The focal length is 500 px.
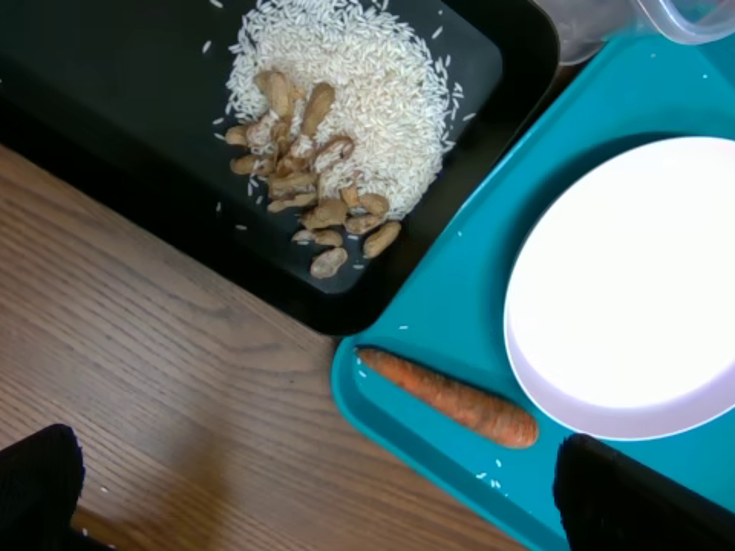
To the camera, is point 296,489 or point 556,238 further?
point 296,489

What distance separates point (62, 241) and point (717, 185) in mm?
381

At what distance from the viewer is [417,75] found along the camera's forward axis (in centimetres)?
26.6

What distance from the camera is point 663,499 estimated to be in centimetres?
7.2

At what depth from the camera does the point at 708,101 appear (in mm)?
295

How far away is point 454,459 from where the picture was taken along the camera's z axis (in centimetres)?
34.8

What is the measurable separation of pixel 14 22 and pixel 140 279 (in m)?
0.147

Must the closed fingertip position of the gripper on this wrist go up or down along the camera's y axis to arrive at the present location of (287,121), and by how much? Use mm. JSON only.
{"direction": "up", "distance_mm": 114}

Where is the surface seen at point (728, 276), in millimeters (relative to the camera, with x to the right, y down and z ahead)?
(223, 1, 329)

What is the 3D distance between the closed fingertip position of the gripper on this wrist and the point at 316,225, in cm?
19.3

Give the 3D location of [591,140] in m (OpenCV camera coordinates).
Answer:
(0.126, -0.077, 0.293)

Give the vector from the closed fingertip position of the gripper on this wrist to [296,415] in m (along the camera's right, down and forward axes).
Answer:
(-0.037, 0.058, 0.230)

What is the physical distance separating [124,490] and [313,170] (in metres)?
0.254

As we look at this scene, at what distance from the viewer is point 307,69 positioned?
254mm

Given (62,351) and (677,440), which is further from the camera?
(677,440)

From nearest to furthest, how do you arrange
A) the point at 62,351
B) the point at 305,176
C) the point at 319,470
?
the point at 305,176
the point at 62,351
the point at 319,470

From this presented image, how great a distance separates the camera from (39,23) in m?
0.236

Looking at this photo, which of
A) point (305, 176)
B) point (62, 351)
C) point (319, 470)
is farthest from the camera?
point (319, 470)

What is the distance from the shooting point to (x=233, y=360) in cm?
30.7

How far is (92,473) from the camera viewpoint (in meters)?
0.319

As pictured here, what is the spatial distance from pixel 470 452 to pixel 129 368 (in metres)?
0.234

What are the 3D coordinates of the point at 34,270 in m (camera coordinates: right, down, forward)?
(-0.196, -0.003, 0.274)

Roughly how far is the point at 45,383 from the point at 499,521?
31.6 centimetres

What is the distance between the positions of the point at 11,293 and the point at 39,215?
5.3 centimetres

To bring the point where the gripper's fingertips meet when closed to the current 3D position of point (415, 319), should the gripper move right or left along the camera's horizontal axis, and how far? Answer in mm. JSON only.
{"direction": "right", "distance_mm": 39}

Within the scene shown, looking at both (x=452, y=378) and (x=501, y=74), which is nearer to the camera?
(x=501, y=74)

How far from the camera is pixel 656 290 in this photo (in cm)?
32.4
